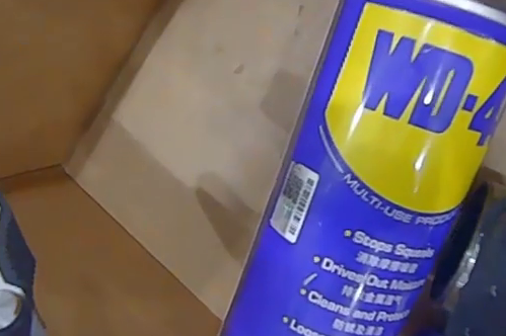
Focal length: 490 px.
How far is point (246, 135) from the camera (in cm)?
22.6
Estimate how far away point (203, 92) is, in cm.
22.9
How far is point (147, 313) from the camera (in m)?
0.217
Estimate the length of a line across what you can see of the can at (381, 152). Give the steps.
Real size ≈ 5.7 cm
Edge pixels: (300, 117), (468, 191)
Size in pixels = sqrt((468 - 300)^2 + (191 - 117)^2) = 184 px
